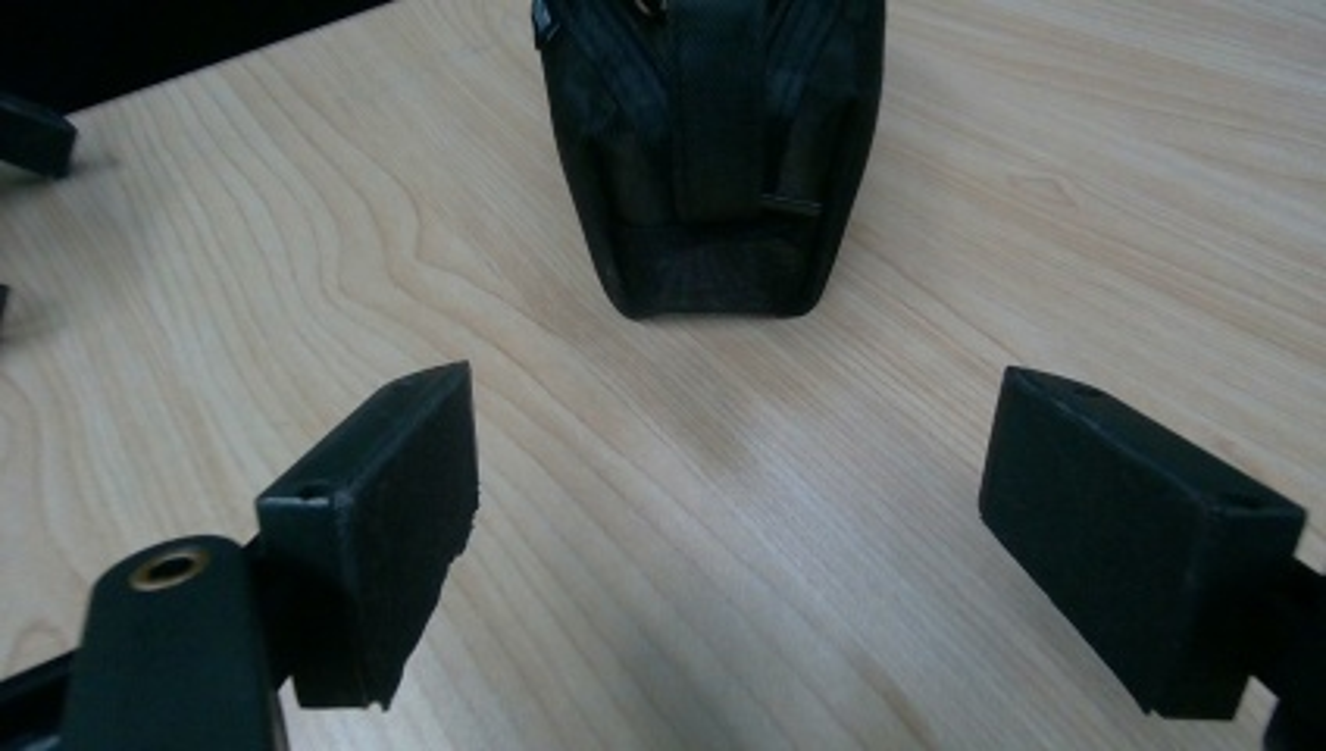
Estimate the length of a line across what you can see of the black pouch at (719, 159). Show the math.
True span ~ 7.0 cm
Edges: (561, 159), (867, 159)
Apparent span = 867 - 561 = 306 px
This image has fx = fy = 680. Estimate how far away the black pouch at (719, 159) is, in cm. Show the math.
Depth = focal length * true span / apparent span = 680 * 7.0 / 306 = 15.6 cm
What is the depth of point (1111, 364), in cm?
16.7
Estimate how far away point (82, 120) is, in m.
0.29
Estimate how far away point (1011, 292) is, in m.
0.18
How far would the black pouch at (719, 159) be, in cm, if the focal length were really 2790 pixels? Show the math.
Depth = focal length * true span / apparent span = 2790 * 7.0 / 306 = 63.8 cm
